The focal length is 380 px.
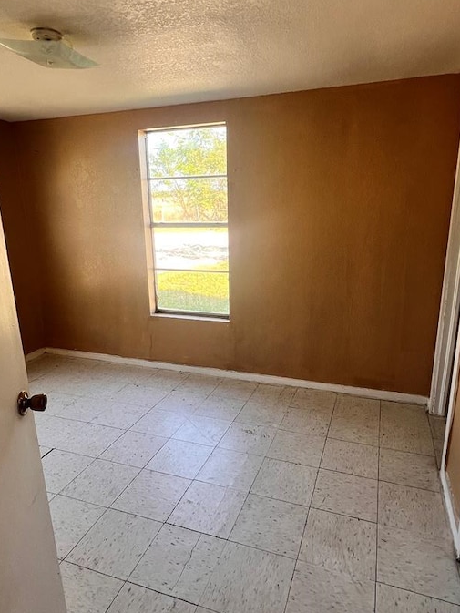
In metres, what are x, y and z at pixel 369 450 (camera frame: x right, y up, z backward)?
(0.89, -0.91, -2.39)

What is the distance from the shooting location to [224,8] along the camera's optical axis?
5.07 feet

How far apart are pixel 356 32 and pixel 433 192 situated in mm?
1224

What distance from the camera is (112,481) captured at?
2.19 meters

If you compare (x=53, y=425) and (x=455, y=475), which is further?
(x=53, y=425)

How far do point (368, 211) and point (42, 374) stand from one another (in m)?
3.23

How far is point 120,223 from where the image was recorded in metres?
3.46

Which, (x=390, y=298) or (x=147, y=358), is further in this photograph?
(x=147, y=358)

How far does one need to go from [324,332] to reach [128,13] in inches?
92.9

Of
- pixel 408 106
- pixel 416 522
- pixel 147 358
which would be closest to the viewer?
pixel 416 522

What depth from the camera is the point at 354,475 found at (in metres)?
2.17

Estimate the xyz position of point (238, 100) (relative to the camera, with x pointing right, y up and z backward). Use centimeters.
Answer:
(6, 157, -287)

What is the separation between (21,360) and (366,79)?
103 inches

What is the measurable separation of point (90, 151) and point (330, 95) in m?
2.09

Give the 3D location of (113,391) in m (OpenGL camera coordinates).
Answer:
(-1.01, -0.73, -3.29)

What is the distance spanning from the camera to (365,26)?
172cm

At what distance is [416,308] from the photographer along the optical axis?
9.06 ft

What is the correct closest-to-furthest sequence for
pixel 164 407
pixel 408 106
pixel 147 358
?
pixel 408 106, pixel 164 407, pixel 147 358

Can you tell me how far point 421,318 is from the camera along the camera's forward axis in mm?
2768

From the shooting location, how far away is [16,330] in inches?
44.1

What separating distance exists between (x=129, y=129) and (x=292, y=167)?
4.77 ft

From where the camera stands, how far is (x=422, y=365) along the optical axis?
284cm
